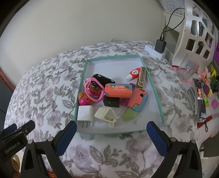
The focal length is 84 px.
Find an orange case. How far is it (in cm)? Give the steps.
Pixel: (118, 90)
Edges: (104, 90), (132, 91)
Apparent size = sqrt((132 - 104)^2 + (91 - 90)^2) = 28 px
True size: about 7.0 cm
Distance from the camera = focal length * true size / apparent size = 84 * 7.0 / 28 = 21.0 cm
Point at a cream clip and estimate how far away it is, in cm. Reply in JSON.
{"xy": [106, 114], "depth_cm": 18.0}
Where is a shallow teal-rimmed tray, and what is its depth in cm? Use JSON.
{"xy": [156, 96], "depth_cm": 22.0}
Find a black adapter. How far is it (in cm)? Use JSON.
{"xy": [160, 45], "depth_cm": 30.3}
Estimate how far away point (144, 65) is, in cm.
28.9
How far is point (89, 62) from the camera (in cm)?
34.6
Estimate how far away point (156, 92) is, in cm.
22.1
